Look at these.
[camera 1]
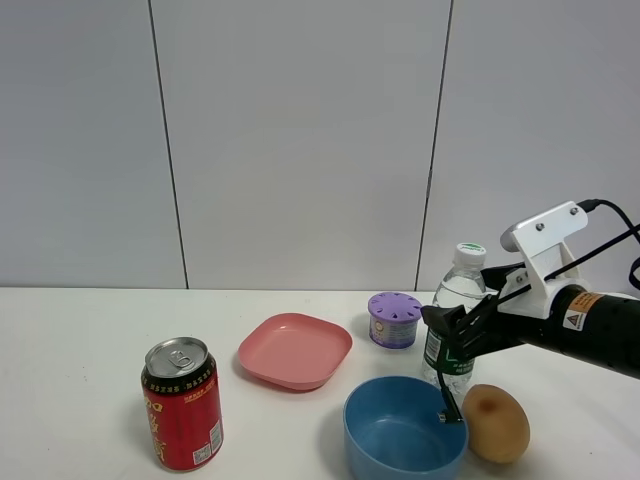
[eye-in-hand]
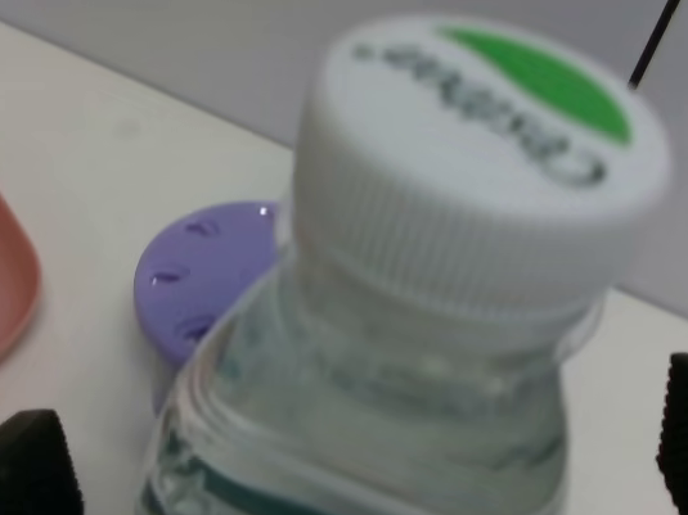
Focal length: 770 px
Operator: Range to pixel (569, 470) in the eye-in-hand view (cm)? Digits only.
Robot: 26.9
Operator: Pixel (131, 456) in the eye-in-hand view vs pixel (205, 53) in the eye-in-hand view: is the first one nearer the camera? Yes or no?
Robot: yes
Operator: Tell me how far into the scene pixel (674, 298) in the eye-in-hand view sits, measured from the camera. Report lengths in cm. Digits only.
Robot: 34.7
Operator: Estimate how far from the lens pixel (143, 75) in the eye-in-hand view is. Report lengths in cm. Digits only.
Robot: 41.1
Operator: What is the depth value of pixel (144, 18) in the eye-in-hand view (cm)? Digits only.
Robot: 39.0
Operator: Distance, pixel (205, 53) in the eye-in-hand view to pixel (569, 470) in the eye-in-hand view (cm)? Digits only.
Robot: 25.7
